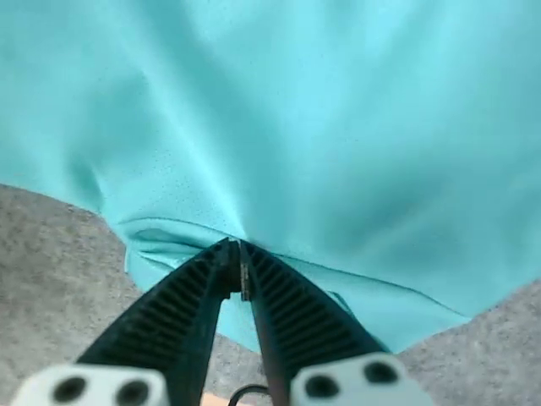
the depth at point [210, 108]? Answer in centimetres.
11.9 cm
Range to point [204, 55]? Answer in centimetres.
11.2 cm
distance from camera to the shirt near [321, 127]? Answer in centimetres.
12.1 cm
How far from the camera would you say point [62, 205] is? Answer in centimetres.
14.1 cm
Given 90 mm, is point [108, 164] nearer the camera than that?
No
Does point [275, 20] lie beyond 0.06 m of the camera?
Yes
